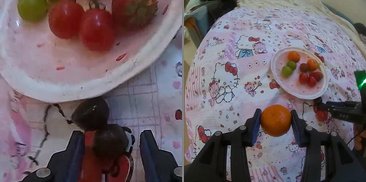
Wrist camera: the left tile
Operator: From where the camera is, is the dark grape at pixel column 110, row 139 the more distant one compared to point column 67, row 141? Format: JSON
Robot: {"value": false}
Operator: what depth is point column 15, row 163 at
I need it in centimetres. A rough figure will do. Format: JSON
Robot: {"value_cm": 17}
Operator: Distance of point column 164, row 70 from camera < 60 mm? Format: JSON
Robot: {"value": false}
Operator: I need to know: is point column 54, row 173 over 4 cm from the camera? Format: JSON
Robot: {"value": true}
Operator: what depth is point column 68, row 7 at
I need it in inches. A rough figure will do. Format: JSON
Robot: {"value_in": 6}
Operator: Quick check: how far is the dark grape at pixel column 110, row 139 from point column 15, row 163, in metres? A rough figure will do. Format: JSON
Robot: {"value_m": 0.10}
